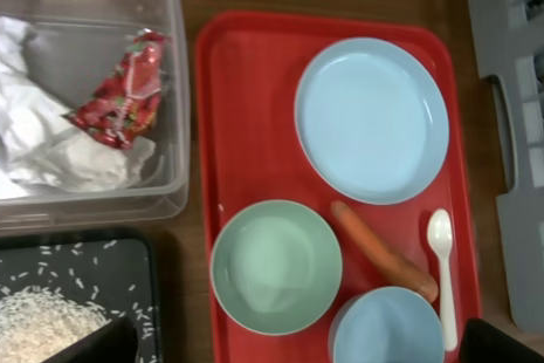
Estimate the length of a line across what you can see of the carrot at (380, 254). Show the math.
Actual size ≈ 13.5 cm
Edge pixels: (334, 215), (435, 299)
Size in pixels = √((435 − 334)² + (299 − 215)²) = 131 px
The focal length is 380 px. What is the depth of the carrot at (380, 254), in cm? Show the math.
Depth = focal length × actual size ÷ size in pixels = 380 × 13.5 ÷ 131 = 39.2 cm
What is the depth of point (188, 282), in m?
0.362
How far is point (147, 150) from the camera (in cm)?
34.6
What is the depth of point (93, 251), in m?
0.339
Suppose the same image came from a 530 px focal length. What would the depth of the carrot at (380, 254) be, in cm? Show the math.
Depth = focal length × actual size ÷ size in pixels = 530 × 13.5 ÷ 131 = 54.6 cm
